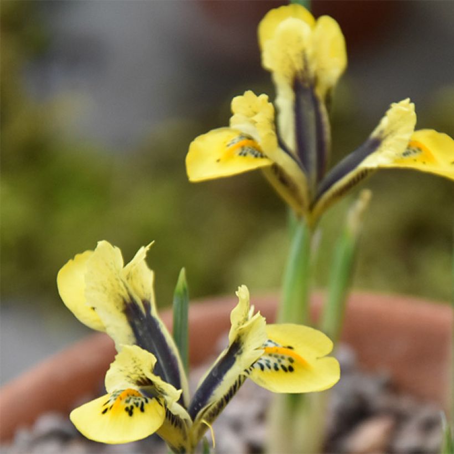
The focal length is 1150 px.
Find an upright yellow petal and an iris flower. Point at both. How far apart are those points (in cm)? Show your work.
Upright yellow petal: pixel (266, 135), depth ~ 26.4 cm
Iris flower: pixel (159, 356), depth ~ 25.7 cm
Offset across the image ~ 5.5 cm
Depth offset = 26.4 - 25.7 = 0.7 cm
Total distance = sqrt(offset across the image**2 + depth offset**2) = sqrt(5.5**2 + 0.7**2) = 5.5 cm
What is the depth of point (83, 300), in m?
0.253
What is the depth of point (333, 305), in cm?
31.8
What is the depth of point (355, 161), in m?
0.281
